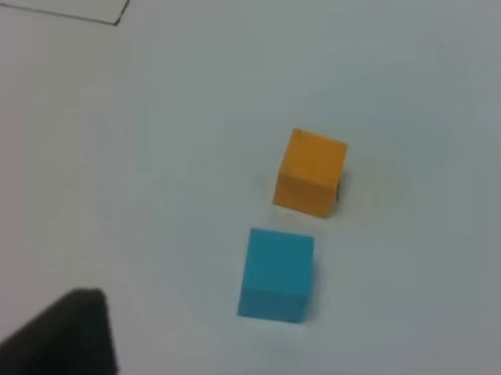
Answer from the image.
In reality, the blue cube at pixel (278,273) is 3.9cm wide.
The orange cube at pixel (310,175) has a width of 3.9cm.
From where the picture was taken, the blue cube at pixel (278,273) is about 35.8cm away.
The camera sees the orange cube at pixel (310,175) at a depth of 40.5cm.
